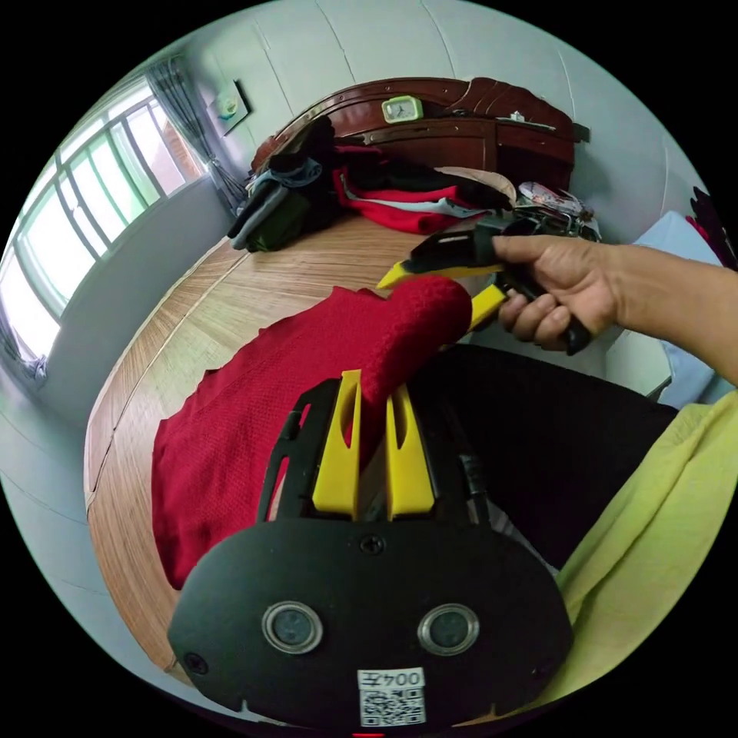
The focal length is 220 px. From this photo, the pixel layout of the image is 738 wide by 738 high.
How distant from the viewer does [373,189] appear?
72.5 centimetres

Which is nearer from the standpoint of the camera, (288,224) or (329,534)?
(329,534)

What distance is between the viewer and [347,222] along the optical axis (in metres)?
0.775

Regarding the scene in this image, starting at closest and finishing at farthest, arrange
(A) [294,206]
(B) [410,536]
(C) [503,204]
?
1. (B) [410,536]
2. (C) [503,204]
3. (A) [294,206]

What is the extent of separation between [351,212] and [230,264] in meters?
0.674

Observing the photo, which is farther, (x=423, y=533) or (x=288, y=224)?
(x=288, y=224)

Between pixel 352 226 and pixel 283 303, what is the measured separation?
0.458 metres

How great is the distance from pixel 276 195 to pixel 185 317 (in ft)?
2.186

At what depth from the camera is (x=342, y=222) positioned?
0.789 m

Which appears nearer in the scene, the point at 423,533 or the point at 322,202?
the point at 423,533

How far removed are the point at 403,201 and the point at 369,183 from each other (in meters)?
0.252

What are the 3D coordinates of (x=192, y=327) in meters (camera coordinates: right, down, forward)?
(-0.714, -0.198, 0.681)

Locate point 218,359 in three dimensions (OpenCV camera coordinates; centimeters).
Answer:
(-42.6, -4.8, 52.0)

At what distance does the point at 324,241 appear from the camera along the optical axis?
0.719 metres

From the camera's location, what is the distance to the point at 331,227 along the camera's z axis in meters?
0.782

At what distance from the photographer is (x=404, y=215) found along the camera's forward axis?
0.607 metres

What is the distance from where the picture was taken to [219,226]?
5.598 ft

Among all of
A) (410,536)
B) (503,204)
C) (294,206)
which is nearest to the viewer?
(410,536)

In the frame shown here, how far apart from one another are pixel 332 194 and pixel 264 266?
0.462 meters

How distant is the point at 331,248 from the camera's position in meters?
0.669

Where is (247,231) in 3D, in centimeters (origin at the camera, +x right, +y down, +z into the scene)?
(-50.9, -59.9, 68.8)

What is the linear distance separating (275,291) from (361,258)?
0.284m

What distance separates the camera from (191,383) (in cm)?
50.7
